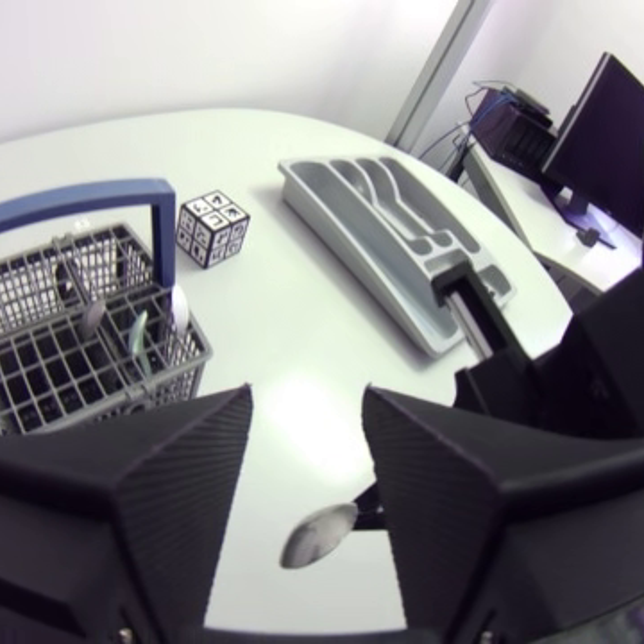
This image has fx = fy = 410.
(1) Could a parallel gripper set to 5 inches close around the small black-and-white marker cube @ (x=213, y=228)? Answer yes or no.
Solution: yes
(2) For this image, determine the depth of the small black-and-white marker cube @ (x=213, y=228). No need to be exact.
Solution: 17 inches
